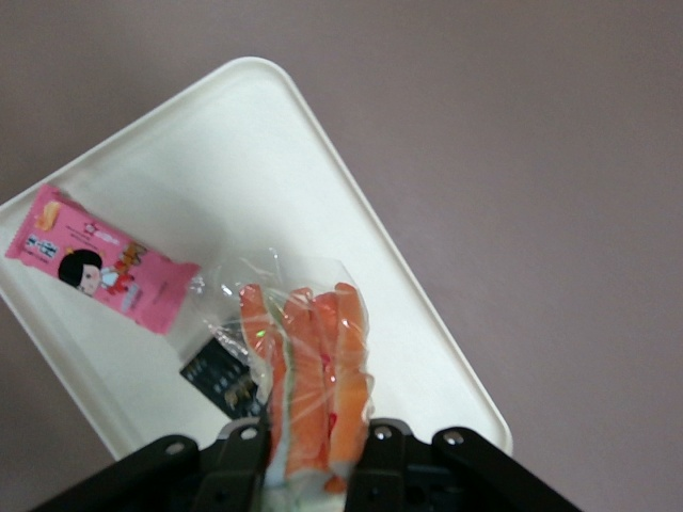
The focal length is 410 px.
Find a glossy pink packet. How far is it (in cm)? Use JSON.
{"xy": [60, 240], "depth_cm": 27.6}
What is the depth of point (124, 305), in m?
0.28
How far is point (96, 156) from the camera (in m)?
0.30
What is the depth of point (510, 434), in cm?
33.2
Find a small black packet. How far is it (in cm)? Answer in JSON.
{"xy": [215, 372], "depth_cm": 29.2}
